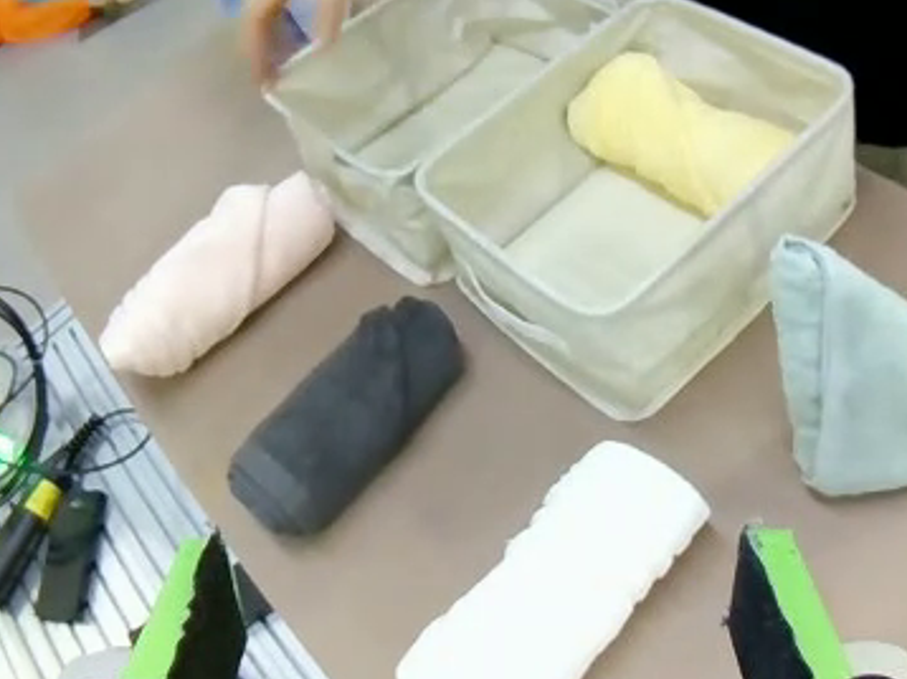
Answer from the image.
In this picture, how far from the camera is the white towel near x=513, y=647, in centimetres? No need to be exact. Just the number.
52
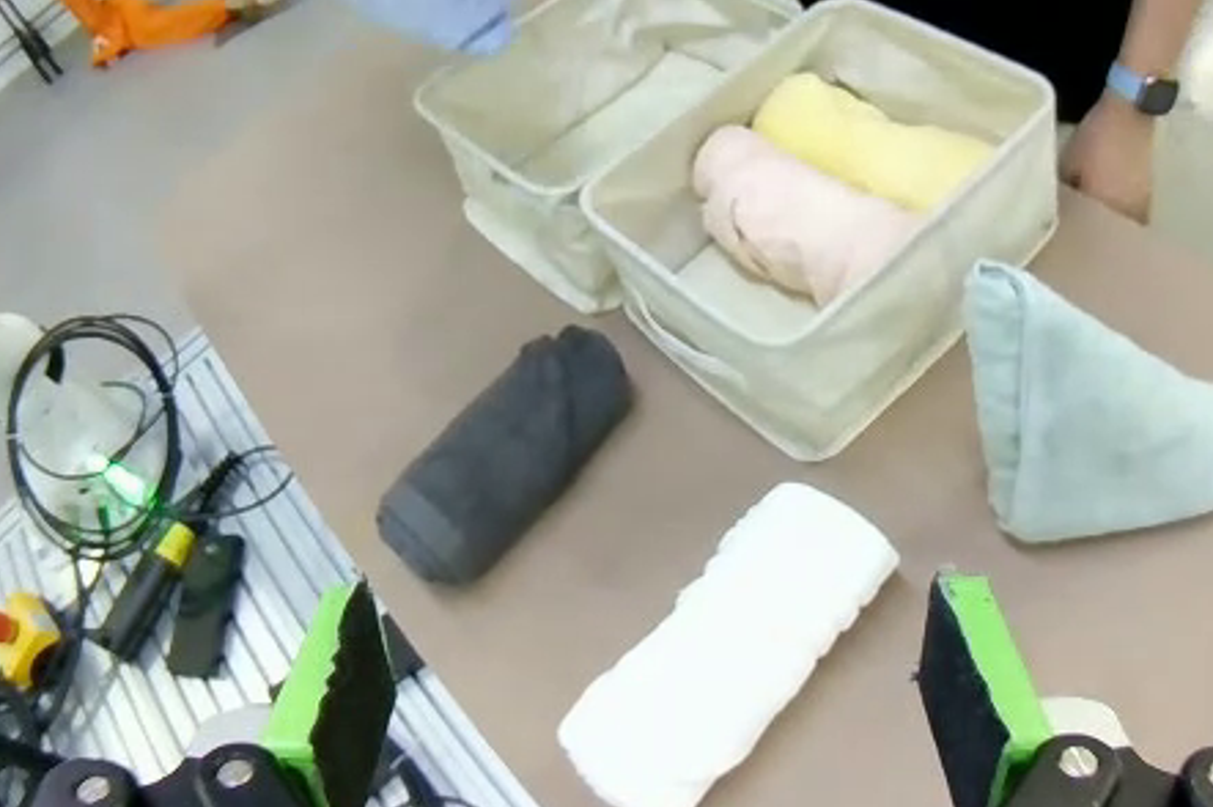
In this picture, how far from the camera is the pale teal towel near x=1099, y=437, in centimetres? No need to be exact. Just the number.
51
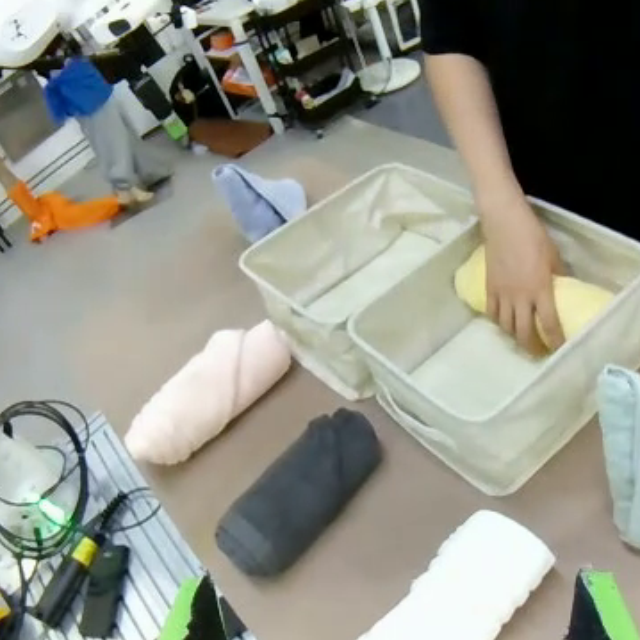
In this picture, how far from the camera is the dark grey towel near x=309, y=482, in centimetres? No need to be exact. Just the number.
66
